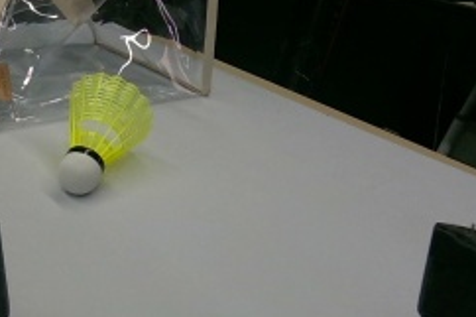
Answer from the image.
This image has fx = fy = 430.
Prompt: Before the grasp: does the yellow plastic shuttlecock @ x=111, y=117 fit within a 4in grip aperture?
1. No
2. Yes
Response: 2

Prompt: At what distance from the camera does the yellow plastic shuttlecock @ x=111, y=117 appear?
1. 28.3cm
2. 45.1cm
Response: 1

